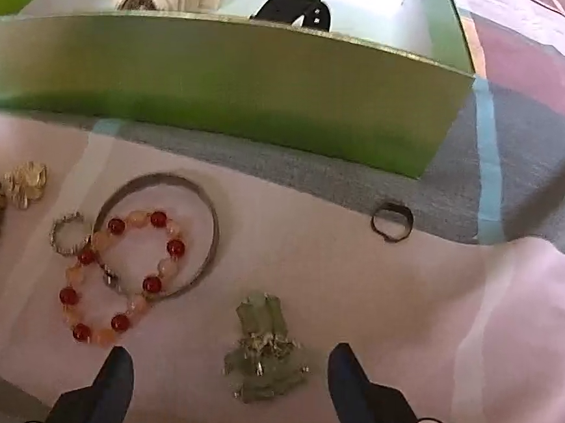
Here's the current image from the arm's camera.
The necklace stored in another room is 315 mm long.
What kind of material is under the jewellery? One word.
Fabric

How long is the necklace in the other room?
315 mm

Can I get the width of the thing at (262, 348)? Round it.
3 centimeters

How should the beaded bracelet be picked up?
Gently, without stretching it

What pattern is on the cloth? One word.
Striped

